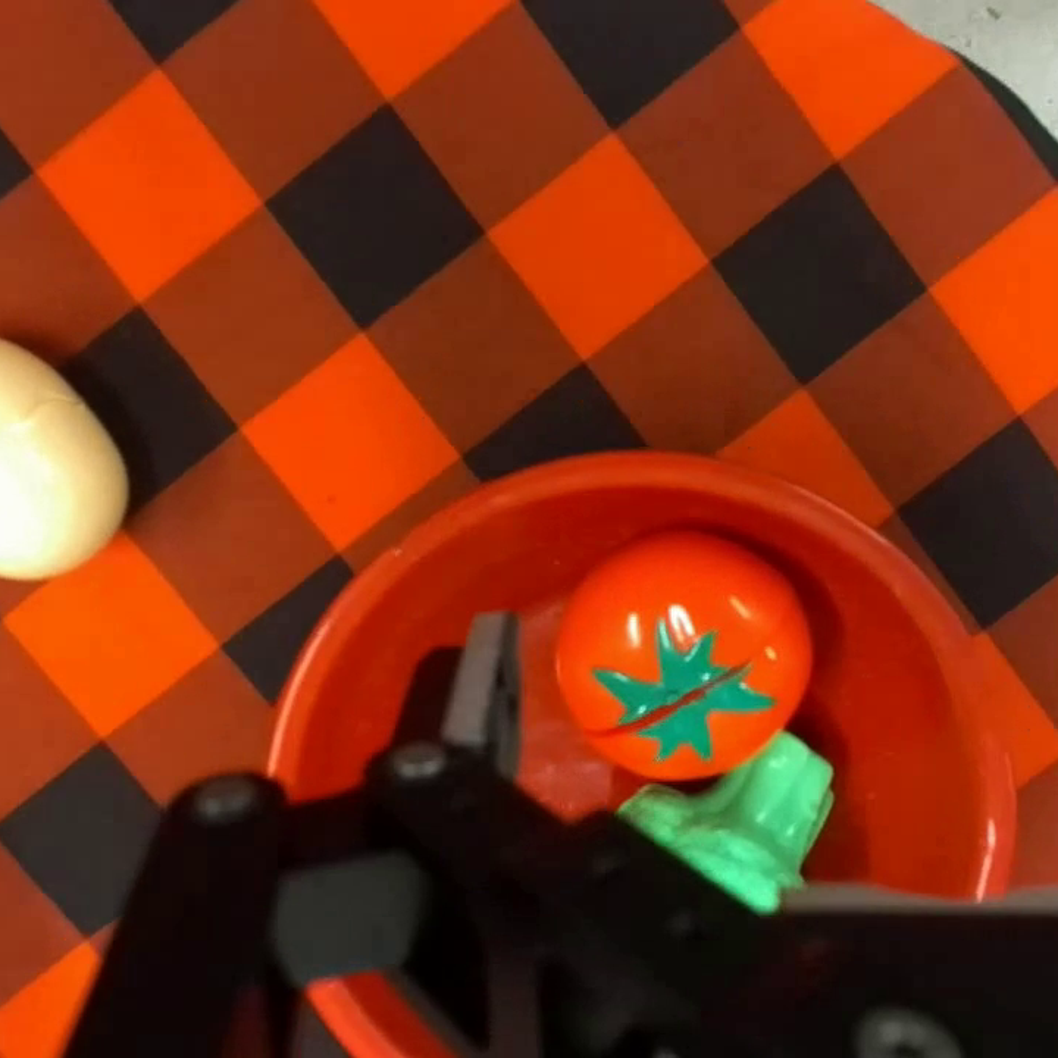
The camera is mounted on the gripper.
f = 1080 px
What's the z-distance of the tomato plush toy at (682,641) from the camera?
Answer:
9.3 inches.
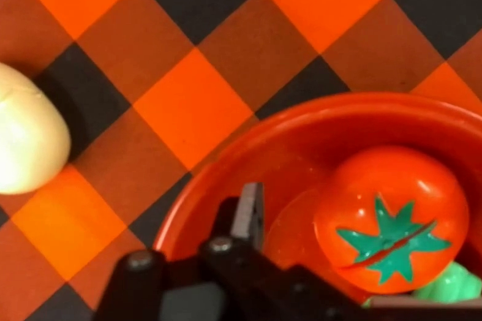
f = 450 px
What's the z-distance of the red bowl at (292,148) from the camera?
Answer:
6.6 inches.
